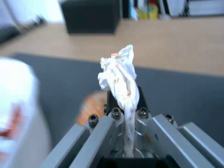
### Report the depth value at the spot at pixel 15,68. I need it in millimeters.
191 millimeters

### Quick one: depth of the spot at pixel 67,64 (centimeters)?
31.7 centimeters

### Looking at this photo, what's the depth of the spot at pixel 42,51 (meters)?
0.380 meters

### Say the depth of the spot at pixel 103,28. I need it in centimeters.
41.4 centimeters

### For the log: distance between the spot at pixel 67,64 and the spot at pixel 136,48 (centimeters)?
20.0 centimeters

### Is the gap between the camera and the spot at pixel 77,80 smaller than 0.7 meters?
Yes

